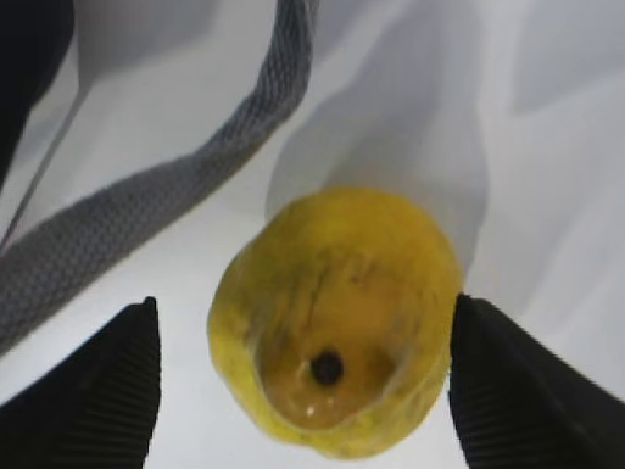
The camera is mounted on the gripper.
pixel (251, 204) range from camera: 0.210 m
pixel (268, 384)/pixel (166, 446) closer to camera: Pixel (268, 384)
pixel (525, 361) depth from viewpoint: 0.093 m
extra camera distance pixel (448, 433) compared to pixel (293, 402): 0.096 m
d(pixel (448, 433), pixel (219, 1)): 0.165 m
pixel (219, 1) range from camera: 0.199 m
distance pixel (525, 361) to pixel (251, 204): 0.133 m
